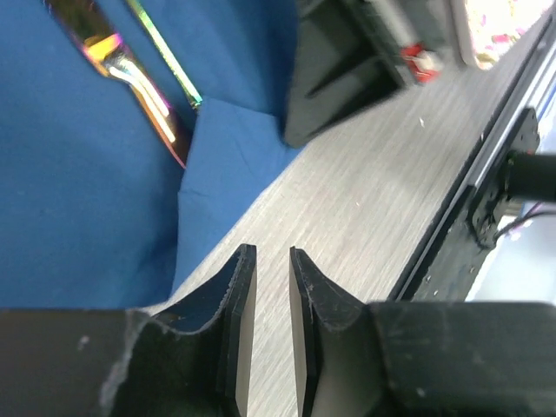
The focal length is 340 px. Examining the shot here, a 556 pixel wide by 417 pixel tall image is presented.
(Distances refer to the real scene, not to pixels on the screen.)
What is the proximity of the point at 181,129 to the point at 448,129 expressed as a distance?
0.290 metres

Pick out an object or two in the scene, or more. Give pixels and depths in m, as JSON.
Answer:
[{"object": "utensils", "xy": [143, 82], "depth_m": 0.170}]

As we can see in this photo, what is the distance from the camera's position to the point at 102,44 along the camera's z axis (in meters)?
0.157

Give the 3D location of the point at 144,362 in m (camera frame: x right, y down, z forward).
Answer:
(-0.013, 0.015, 0.032)

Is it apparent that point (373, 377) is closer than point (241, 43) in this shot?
Yes

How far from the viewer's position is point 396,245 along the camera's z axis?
1.093ft

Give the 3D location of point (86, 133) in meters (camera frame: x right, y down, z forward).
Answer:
(-0.092, -0.037, 0.161)

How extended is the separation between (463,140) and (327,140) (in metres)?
0.210

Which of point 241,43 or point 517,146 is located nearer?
point 241,43

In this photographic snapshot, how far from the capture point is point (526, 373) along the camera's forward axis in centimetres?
3.0

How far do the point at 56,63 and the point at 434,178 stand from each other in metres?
0.334

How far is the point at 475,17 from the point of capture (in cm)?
34.5

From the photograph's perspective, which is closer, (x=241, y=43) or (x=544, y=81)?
(x=241, y=43)

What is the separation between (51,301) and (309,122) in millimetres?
171

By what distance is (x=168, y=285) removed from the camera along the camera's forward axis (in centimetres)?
19.8

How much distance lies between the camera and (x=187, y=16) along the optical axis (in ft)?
0.588

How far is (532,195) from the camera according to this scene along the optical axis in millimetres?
406

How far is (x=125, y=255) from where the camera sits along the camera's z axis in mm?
181
